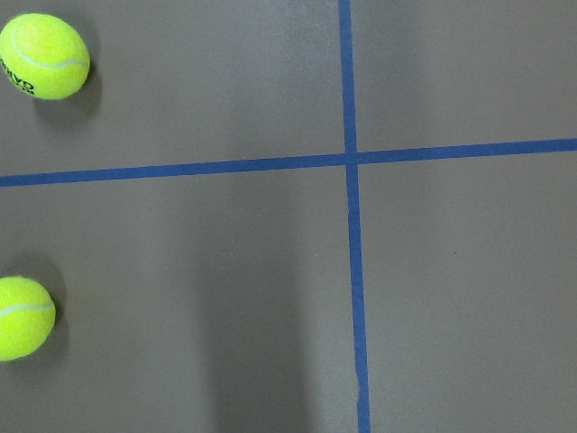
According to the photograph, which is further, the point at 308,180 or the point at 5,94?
the point at 5,94

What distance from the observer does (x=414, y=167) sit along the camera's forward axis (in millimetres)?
353

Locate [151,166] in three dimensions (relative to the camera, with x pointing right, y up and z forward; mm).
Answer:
(-124, 44, 378)

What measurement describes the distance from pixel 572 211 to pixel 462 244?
9.1 cm

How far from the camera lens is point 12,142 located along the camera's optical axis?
1.288ft

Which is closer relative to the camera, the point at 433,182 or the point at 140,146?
the point at 433,182

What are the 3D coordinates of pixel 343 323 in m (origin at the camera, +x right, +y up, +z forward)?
(0.047, -0.093, 0.358)

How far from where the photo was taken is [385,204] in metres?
0.35

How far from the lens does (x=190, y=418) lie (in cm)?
37.0

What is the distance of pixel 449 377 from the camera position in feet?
1.14

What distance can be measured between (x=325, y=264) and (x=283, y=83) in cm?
16.3

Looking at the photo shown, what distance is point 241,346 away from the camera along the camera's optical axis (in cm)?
36.7

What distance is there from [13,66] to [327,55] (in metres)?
0.26

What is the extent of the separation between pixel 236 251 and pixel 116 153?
0.469 ft

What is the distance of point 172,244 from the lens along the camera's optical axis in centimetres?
37.5

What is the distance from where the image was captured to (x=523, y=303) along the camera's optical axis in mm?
342

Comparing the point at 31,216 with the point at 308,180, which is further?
the point at 31,216

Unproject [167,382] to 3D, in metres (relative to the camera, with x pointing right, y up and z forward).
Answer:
(-0.109, -0.150, 0.373)

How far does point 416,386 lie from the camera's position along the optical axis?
350 mm

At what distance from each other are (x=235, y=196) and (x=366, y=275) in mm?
133

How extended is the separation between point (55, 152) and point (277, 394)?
300 mm
